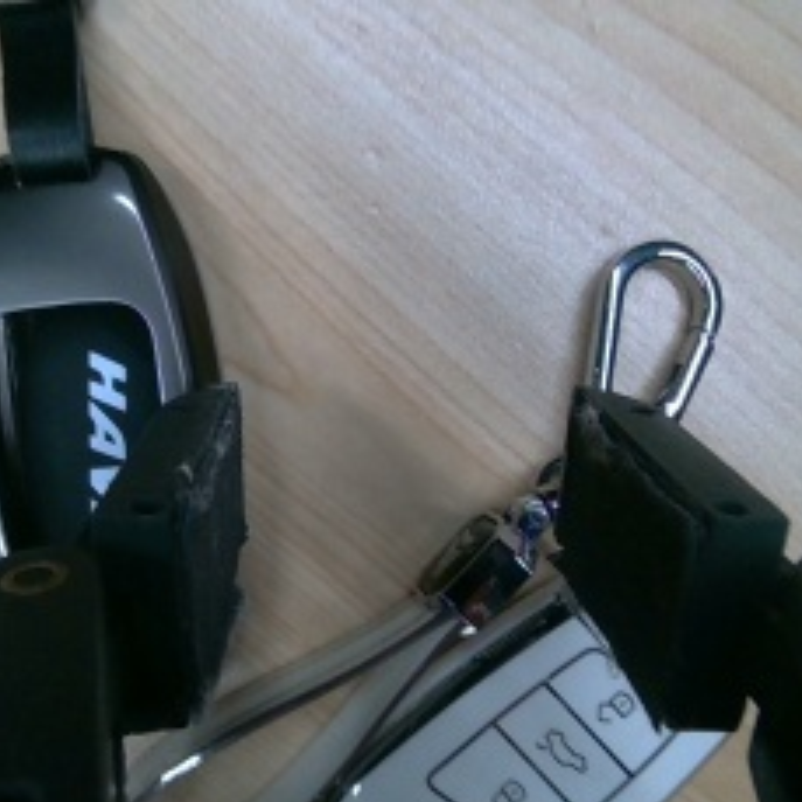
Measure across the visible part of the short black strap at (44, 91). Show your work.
Actual span ≈ 1.1 cm
Edges: (6, 95), (83, 88)
Span in the image = √((83 − 6)² + (95 − 88)²) = 77 px
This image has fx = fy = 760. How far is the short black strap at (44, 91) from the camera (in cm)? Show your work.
Distance from the camera = focal length × actual span ÷ span in the image = 760 × 1.1 ÷ 77 = 10.9 cm
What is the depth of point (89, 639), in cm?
6.1
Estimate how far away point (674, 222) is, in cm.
13.1
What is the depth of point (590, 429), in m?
0.091
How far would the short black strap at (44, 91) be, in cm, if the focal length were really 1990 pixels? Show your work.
Distance from the camera = focal length × actual span ÷ span in the image = 1990 × 1.1 ÷ 77 = 28.4 cm
